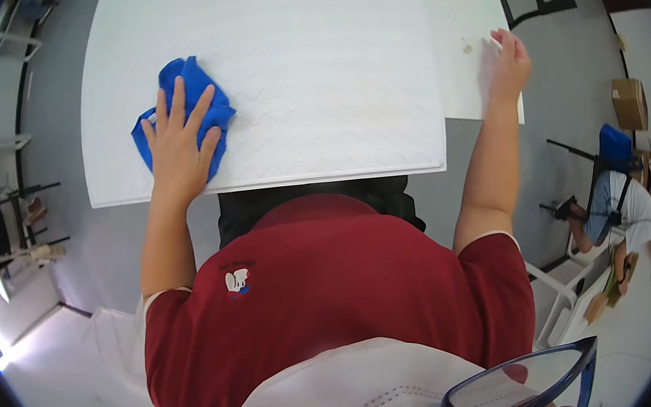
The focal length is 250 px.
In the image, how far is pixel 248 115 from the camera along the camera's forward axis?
10.74 inches

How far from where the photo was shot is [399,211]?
510 millimetres

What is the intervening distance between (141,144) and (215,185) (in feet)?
0.43

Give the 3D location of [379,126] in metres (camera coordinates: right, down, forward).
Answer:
(0.068, -0.095, 0.289)

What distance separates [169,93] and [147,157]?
0.09 meters

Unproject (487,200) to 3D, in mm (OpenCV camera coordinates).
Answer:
(229, -1, 291)

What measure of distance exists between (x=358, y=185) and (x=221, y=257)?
316mm

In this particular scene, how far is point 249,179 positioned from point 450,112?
285 mm

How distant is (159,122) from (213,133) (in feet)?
0.26

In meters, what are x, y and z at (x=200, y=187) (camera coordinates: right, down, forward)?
(-0.149, -0.018, 0.265)

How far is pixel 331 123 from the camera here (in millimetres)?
285

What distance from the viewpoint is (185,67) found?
0.23m

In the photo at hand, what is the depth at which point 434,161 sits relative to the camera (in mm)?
303

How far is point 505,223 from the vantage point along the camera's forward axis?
0.28 metres

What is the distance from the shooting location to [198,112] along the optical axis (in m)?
0.24

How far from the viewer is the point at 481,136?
30.6 centimetres

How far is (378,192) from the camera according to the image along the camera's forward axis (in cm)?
49.5

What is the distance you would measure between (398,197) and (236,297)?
41.3 centimetres
